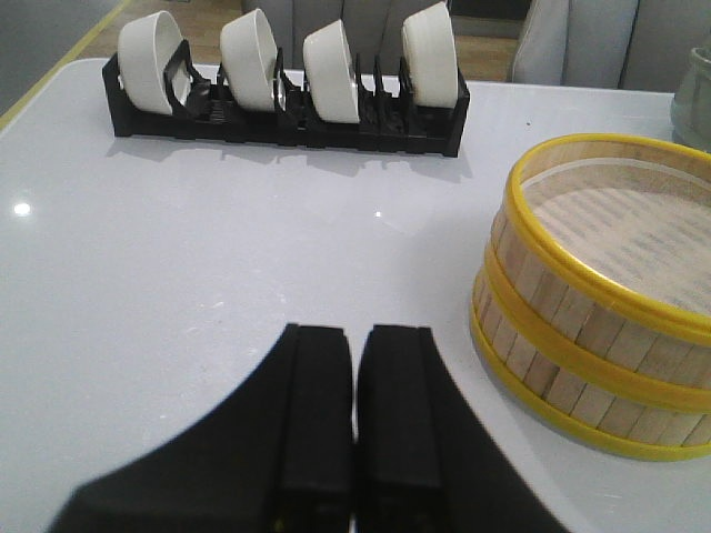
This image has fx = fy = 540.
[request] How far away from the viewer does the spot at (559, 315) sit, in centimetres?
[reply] Around 33.9 cm.
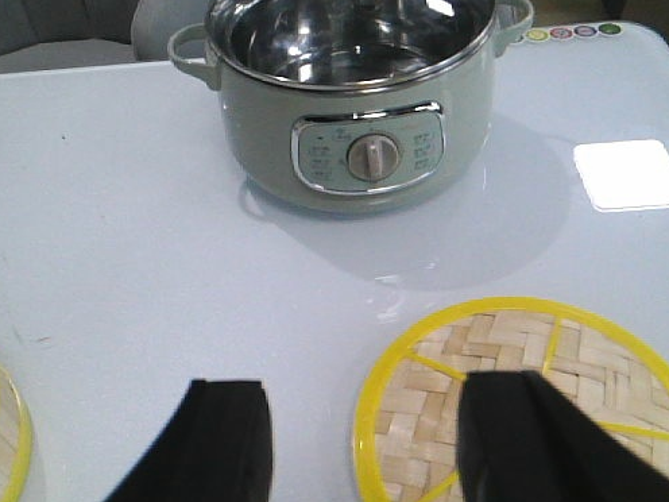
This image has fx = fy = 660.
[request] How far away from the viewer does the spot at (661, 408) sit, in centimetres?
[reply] Around 41.5 cm.
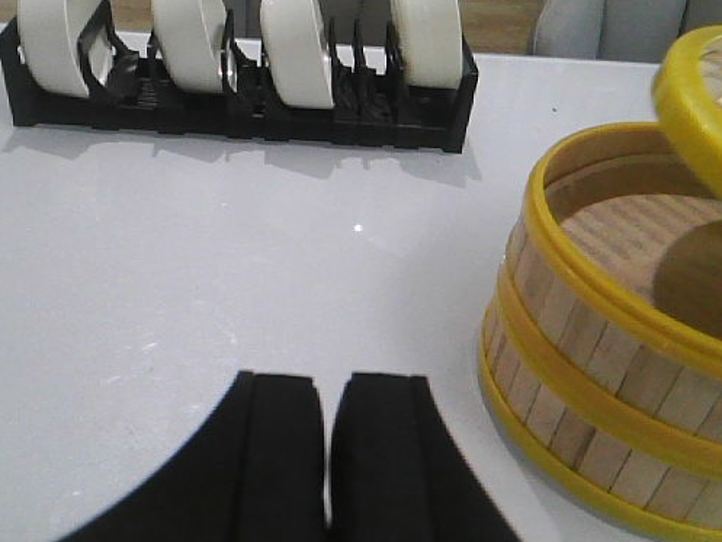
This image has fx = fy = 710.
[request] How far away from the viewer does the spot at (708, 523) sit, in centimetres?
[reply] Around 36.7 cm.
